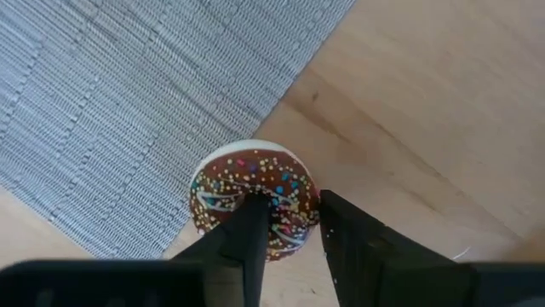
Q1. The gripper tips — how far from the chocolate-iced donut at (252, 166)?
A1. 26 mm

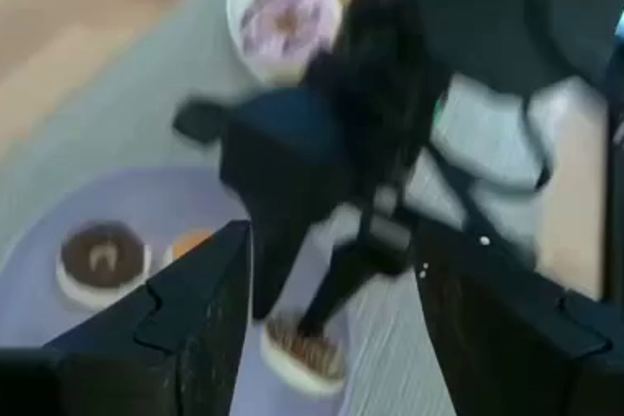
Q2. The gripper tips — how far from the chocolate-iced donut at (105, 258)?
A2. 213 mm

